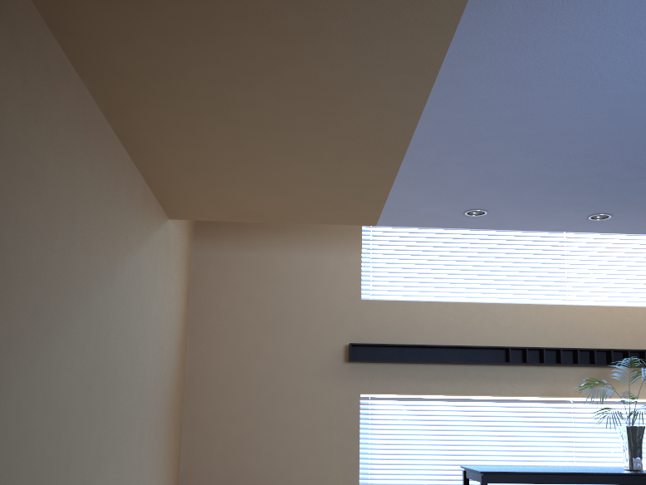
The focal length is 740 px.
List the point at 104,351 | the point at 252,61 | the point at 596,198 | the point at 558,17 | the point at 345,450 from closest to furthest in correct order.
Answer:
1. the point at 558,17
2. the point at 252,61
3. the point at 104,351
4. the point at 596,198
5. the point at 345,450

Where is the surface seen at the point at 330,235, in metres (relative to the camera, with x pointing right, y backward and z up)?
(0.10, -9.22, 0.09)

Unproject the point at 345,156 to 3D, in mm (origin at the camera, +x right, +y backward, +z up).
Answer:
(168, -5608, 648)

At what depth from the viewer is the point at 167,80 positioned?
14.6 feet

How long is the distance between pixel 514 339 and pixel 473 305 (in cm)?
65

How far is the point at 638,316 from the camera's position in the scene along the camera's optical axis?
9.11m

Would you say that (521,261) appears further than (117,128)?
Yes

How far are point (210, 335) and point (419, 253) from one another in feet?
9.45

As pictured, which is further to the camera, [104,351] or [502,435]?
[502,435]

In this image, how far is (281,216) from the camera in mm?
7265

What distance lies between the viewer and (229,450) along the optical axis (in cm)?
856

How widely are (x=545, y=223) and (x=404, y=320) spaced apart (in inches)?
93.9

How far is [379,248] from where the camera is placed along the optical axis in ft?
31.4

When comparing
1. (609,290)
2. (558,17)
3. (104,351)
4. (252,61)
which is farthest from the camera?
(609,290)

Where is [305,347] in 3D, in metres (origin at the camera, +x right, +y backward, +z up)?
(-0.22, -8.88, -1.27)

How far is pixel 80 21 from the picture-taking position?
3828mm

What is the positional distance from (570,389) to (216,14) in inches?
272

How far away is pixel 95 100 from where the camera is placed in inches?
187

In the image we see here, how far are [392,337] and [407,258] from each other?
3.79ft

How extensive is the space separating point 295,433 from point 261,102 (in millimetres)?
5027

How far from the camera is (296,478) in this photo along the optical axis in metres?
8.51

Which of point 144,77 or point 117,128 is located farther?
point 117,128

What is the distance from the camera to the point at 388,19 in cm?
372
